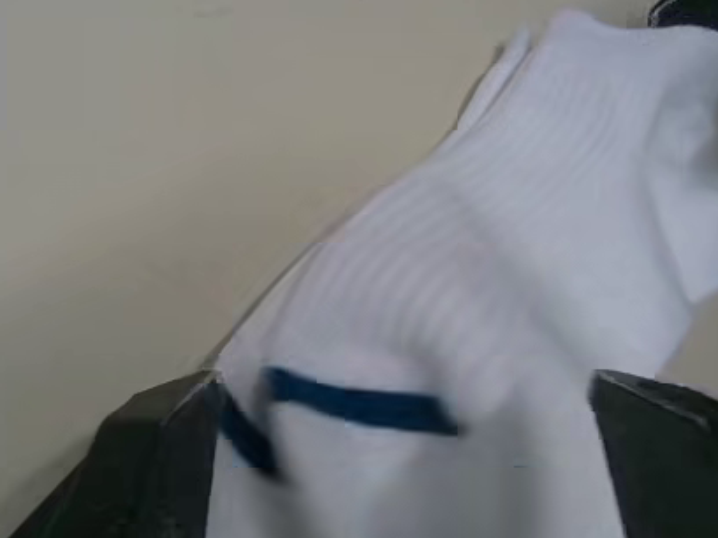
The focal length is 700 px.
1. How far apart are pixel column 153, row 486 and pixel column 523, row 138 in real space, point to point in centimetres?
approximately 15.9 centimeters
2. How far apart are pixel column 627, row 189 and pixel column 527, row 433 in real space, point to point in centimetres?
approximately 11.4 centimeters
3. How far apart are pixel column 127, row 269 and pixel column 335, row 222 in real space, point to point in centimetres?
approximately 4.8 centimeters
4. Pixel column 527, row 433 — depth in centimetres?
approximately 11.5 centimeters
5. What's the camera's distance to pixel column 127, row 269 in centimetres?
approximately 13.3 centimeters
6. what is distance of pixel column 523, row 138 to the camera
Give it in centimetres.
approximately 20.0 centimeters
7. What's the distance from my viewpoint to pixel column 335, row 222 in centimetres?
approximately 15.9 centimeters
